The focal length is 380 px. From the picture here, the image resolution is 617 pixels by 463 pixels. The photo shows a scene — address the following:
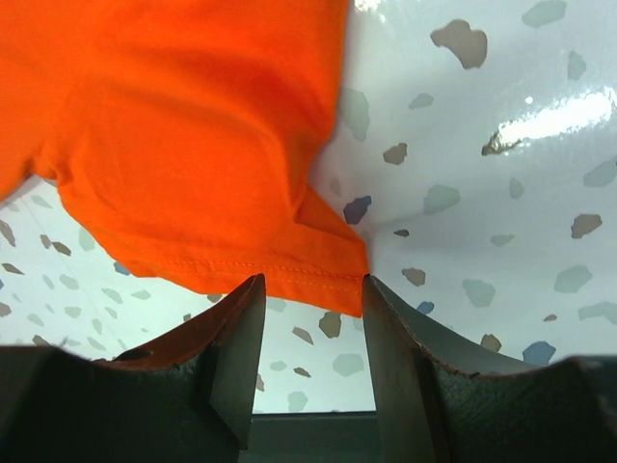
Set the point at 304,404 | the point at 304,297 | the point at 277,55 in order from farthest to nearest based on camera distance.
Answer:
the point at 304,404, the point at 304,297, the point at 277,55

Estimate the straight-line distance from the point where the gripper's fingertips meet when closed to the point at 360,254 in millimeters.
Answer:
30

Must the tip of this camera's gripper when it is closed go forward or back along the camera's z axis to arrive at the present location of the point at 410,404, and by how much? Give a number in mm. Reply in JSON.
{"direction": "back", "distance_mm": 75}

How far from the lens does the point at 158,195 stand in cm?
18.7

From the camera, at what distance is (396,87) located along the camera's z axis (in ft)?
0.451

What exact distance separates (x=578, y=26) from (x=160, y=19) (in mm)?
148

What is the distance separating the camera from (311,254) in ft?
0.577

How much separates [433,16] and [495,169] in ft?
0.187

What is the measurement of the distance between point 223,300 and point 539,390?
0.299 ft

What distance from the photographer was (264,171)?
0.545 ft

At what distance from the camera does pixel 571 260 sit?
0.478ft

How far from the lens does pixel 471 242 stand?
155mm

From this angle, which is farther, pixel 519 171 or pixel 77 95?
pixel 77 95

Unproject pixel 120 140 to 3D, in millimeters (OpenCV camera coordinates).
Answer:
(-93, -46, 180)

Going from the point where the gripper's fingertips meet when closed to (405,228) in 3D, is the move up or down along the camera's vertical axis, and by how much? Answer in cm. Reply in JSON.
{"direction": "up", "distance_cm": 2.2}

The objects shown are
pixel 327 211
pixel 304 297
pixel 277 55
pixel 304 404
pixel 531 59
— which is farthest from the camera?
pixel 304 404

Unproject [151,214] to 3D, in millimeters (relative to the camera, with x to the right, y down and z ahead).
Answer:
(-83, -12, 191)

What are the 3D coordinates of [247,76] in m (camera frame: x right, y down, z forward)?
(-0.027, -0.062, 0.146)

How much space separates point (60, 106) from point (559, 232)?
228 millimetres

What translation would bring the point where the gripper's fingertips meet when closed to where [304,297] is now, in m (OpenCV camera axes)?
(-0.005, 0.012, 0.039)

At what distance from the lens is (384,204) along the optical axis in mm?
159

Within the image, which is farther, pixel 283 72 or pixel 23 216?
pixel 23 216

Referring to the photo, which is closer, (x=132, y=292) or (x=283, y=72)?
(x=283, y=72)

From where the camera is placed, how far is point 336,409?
22.5 centimetres

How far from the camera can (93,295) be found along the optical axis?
0.249 metres

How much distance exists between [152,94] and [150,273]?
0.096 m

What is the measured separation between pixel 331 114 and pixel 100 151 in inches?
4.62
